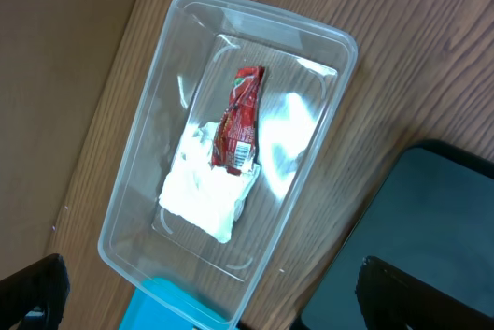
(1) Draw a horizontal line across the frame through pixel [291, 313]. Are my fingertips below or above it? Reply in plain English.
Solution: The fingertips appear above pixel [291, 313] in the frame.
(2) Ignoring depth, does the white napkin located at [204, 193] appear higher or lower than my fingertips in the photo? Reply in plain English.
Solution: In the photo, the white napkin located at [204, 193] appears higher than the fingertips.
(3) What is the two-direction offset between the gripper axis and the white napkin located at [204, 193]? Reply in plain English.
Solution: Go 1 centimeter to the left and 13 centimeters down.
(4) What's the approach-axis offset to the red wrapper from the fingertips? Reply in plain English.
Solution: 26 centimeters more.
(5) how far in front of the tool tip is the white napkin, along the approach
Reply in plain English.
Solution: 26 centimeters along the approach axis.
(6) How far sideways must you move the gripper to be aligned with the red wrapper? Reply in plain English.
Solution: From here, 3 centimeters to the right.
